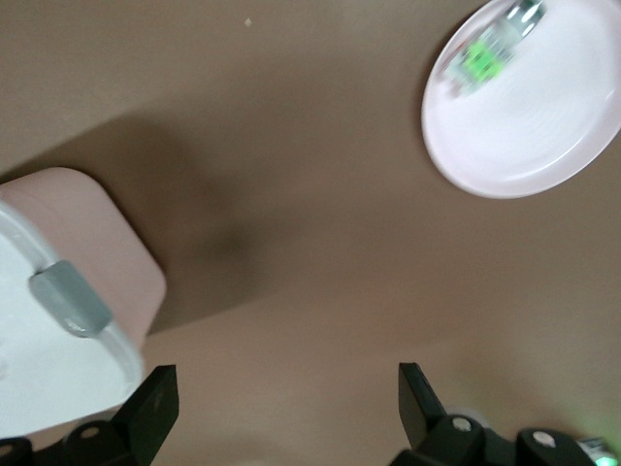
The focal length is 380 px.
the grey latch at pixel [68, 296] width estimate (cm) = 3.6
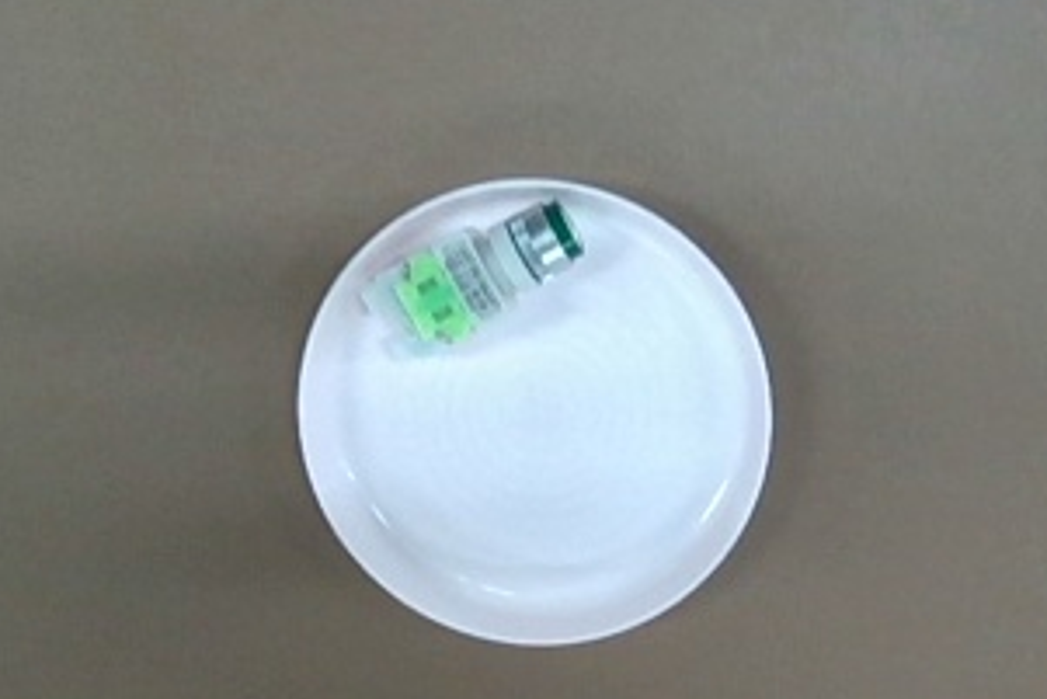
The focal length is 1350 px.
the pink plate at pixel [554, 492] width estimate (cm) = 18.4
